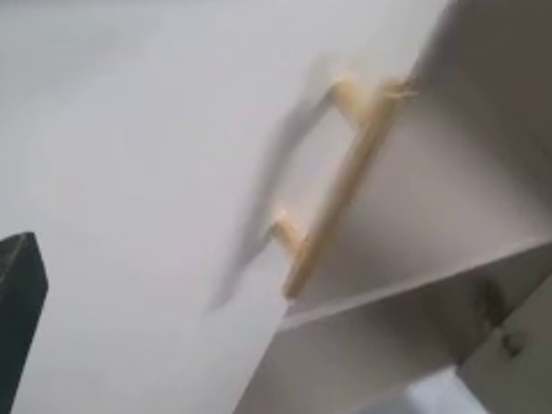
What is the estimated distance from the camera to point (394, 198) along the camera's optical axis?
0.652 metres

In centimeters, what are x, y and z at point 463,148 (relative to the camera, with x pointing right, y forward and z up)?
(17.9, 72.7, 5.4)

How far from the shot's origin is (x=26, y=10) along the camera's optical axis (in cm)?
21.7

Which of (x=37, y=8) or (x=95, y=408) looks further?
(x=95, y=408)

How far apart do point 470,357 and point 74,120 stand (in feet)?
2.451

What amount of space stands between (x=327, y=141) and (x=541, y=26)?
46.0 centimetres

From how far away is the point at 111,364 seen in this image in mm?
426

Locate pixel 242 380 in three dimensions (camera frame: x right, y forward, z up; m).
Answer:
(-0.025, 0.562, -0.133)

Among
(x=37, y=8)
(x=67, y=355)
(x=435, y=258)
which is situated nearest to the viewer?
(x=37, y=8)

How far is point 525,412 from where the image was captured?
851mm

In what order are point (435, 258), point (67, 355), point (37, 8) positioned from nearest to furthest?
point (37, 8), point (67, 355), point (435, 258)

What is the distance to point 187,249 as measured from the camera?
0.367 m

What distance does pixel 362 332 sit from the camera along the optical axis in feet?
2.999

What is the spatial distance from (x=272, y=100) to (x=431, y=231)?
0.365 meters

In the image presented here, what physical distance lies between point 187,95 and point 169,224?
8.0cm

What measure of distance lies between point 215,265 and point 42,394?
125mm

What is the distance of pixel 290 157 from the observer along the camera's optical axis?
348 mm

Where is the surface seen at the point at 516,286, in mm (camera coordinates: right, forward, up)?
(263, 817, -88)

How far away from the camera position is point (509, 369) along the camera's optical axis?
85.2 centimetres

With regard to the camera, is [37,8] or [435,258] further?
[435,258]

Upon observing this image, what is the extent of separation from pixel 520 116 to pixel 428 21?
19.08 inches

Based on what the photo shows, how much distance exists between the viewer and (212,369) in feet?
1.683
